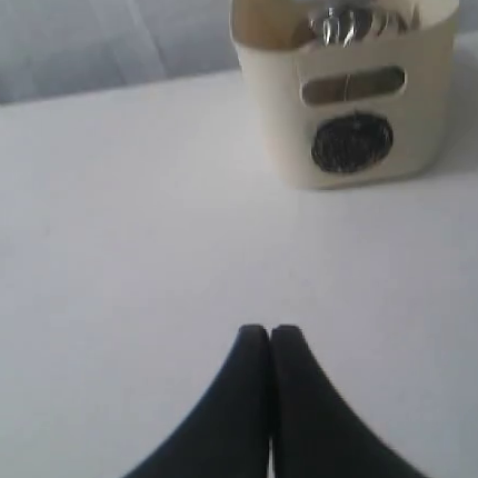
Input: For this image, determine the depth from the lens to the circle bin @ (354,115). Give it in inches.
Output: I'd say 16.8 inches.
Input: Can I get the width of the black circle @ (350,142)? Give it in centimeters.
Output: 6.6 centimeters wide.
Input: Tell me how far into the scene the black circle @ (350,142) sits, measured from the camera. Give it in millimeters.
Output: Approximately 448 millimeters.
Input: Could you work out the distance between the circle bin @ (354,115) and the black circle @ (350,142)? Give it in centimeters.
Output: That's roughly 2.8 centimeters.
